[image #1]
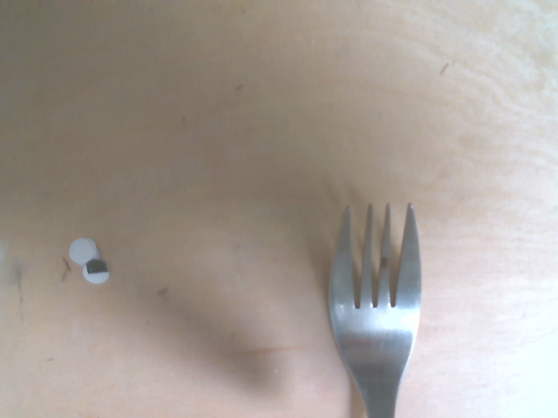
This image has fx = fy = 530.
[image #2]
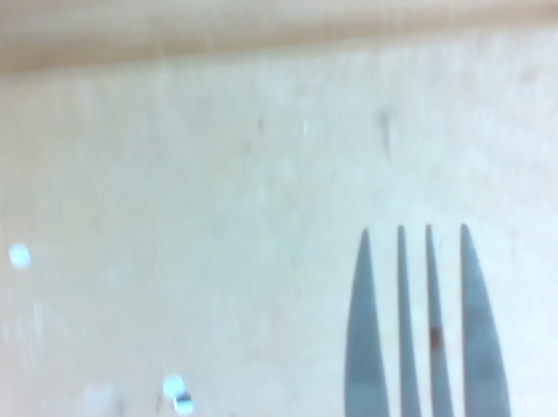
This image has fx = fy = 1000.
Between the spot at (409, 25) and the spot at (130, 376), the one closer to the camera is the spot at (409, 25).
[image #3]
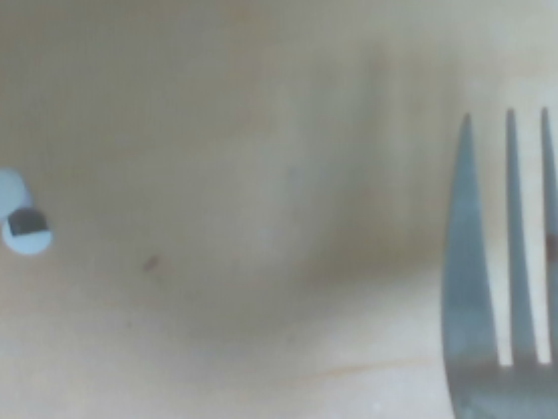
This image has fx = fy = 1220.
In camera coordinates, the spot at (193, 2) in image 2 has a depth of 8.7 inches.
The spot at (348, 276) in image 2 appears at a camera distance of 15.9 inches.
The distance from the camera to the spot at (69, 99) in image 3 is 7.9 inches.
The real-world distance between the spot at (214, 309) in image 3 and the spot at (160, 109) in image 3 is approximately 1.4 inches.
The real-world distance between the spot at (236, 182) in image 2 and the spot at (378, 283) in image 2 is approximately 2.8 inches.
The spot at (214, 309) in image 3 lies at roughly 8.1 inches from the camera.
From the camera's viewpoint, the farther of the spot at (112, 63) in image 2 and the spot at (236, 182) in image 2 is the spot at (236, 182) in image 2.
